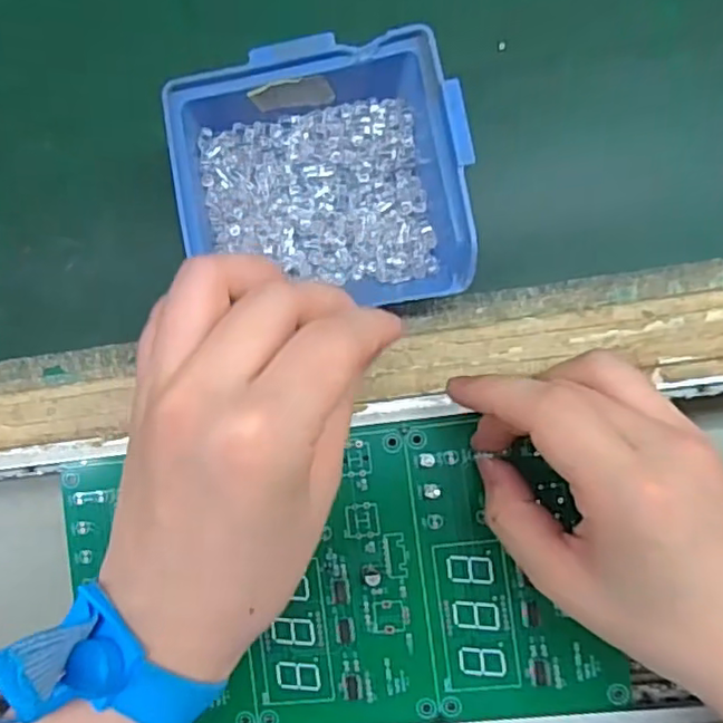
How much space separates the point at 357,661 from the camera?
0.292 meters

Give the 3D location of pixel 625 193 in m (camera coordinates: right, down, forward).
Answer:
(0.102, -0.066, 0.309)

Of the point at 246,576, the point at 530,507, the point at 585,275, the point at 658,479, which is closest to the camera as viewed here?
the point at 246,576

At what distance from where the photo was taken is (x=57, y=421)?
0.284 metres

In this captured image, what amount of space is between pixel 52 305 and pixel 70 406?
46mm

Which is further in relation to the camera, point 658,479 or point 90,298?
point 90,298

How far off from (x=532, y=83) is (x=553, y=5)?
3.2 centimetres

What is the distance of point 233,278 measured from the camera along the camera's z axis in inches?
8.20

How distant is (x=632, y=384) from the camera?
26.7 cm

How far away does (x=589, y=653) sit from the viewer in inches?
11.80

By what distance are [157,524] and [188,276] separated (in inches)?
2.89

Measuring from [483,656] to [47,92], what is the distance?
31.3cm

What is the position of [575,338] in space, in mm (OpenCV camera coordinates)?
(83, -8, 303)

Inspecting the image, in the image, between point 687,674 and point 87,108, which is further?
point 87,108

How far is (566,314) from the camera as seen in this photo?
0.302 meters

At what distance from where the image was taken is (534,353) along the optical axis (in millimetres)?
301

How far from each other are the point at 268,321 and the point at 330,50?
4.75 inches

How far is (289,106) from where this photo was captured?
291 mm

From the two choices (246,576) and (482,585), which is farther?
(482,585)

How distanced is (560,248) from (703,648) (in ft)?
0.512

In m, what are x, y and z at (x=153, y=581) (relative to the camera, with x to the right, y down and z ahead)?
(-0.061, 0.064, 0.190)

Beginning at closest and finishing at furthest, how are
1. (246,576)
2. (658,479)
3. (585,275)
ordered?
(246,576)
(658,479)
(585,275)

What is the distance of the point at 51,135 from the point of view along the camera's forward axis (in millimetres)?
301
